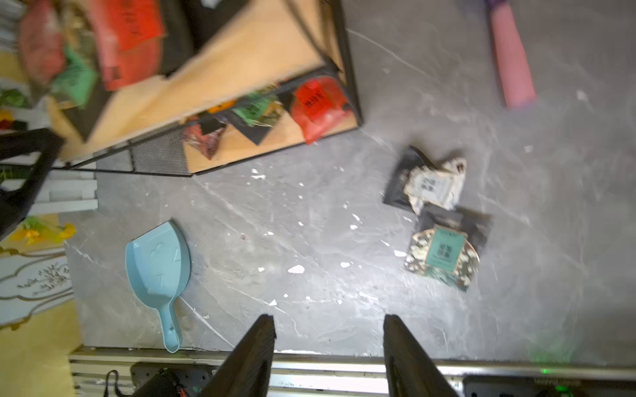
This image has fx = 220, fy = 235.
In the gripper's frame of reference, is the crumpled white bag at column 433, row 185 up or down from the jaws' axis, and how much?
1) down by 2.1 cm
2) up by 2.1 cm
1

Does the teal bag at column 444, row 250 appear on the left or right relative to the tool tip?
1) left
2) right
2

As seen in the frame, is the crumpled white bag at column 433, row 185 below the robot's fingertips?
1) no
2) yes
1

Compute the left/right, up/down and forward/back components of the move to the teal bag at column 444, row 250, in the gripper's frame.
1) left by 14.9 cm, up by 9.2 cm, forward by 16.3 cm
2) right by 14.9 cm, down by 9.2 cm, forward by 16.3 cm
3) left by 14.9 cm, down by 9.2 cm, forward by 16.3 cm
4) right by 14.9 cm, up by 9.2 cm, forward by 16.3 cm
2

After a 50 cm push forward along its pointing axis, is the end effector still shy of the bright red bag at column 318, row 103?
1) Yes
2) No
2

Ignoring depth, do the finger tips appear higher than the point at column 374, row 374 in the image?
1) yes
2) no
1

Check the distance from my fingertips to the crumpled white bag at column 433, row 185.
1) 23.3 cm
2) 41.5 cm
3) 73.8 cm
1

